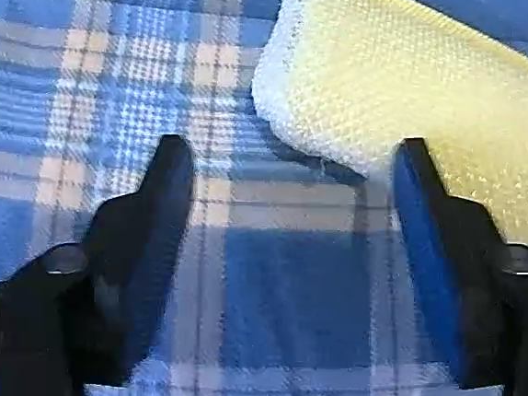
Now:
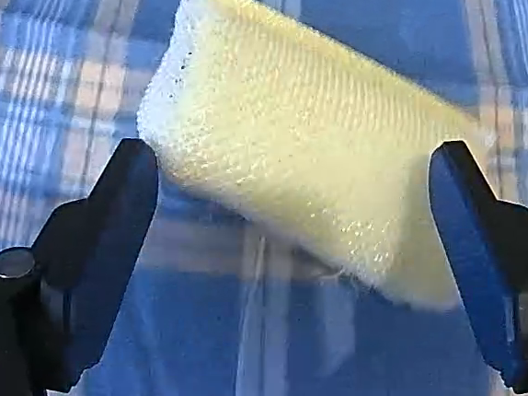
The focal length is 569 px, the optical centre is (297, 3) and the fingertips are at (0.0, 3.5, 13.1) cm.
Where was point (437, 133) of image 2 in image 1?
out of view
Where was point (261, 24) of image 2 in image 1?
out of view
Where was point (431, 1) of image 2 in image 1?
out of view
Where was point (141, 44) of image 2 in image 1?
[251, 24]
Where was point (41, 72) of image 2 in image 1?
[156, 56]
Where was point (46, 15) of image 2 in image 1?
[155, 3]
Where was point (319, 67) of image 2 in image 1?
[420, 33]
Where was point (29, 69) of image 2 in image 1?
[144, 54]
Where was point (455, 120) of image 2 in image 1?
out of view
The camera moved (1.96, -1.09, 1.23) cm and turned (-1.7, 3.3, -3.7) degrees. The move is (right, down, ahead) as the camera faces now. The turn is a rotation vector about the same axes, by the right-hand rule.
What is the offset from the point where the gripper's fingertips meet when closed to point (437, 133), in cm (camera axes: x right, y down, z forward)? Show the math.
In image 1: out of view, so can't triangulate
Depth ~ 13.9 cm
Right of the camera = (x - centre x) * depth / focal length = (437 - 297) * 13.9 / 569 = 3.4 cm
Down from the camera = (y - centre y) * depth / focal length = (133 - 3) * 13.9 / 569 = 3.2 cm
From the fingertips = (right, down, depth) - fingertips = (3.4, 3.2, 13.9) - (0.0, 3.5, 13.1) = (3.4, -0.3, 0.8) cm
Between the fingers? maybe
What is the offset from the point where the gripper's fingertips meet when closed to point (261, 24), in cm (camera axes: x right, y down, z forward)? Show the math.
In image 1: out of view, so can't triangulate
Depth ~ 13.7 cm
Right of the camera = (x - centre x) * depth / focal length = (261 - 297) * 13.7 / 569 = -0.9 cm
Down from the camera = (y - centre y) * depth / focal length = (24 - 3) * 13.7 / 569 = 0.5 cm
From the fingertips = (right, down, depth) - fingertips = (-0.9, 0.5, 13.7) - (0.0, 3.5, 13.1) = (-0.9, -3.0, 0.6) cm
Between the fingers? no
